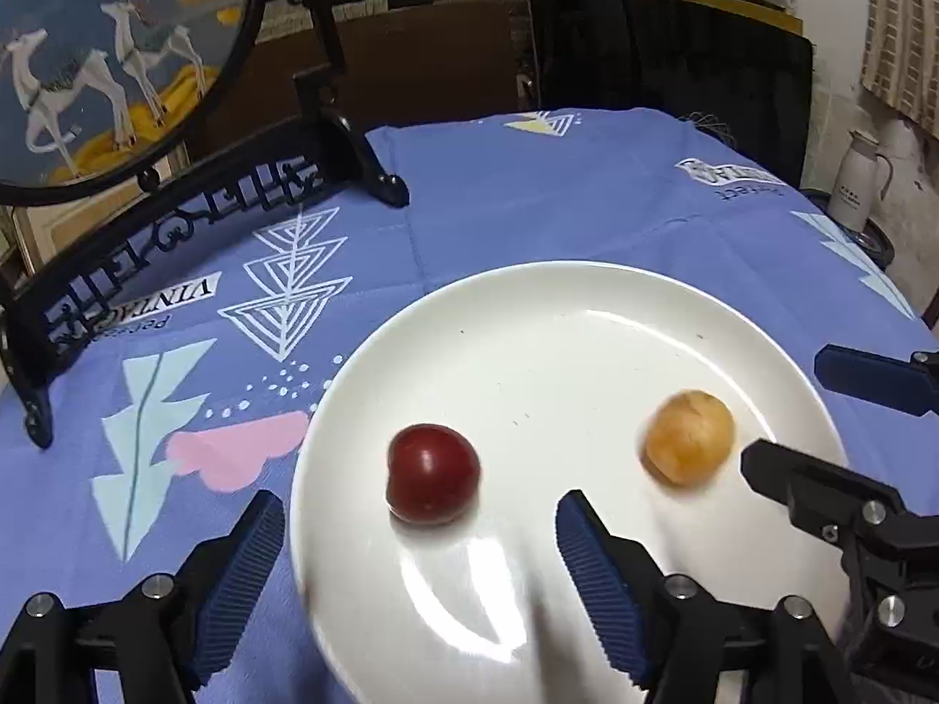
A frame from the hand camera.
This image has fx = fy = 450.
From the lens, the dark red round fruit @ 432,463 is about 16.3 cm away.
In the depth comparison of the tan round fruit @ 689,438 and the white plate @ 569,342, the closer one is the tan round fruit.
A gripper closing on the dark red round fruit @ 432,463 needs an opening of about 3.6 cm.
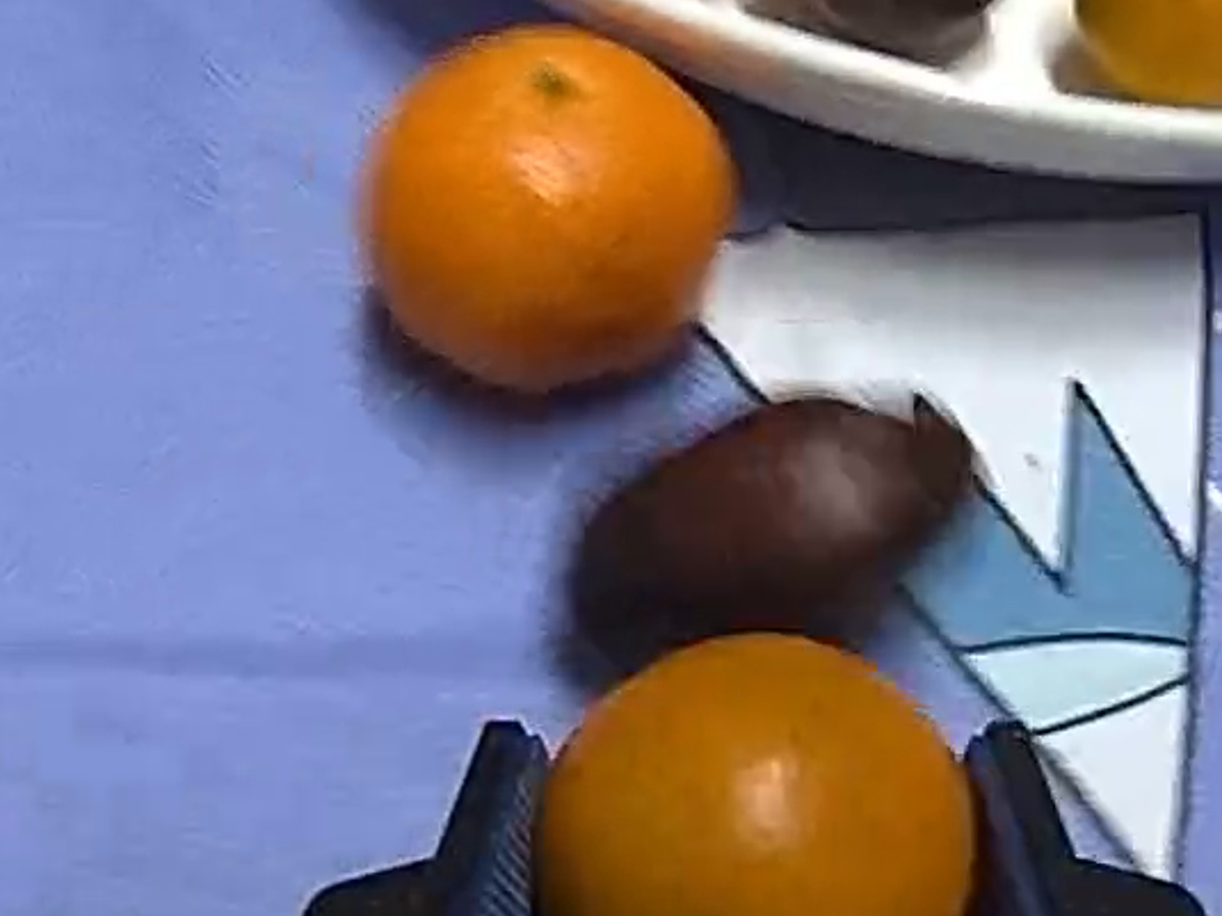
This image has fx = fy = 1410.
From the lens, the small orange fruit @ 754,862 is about 9.9 cm away.
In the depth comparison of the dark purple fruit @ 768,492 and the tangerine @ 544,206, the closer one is the dark purple fruit.
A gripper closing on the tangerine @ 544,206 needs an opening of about 4.4 cm.
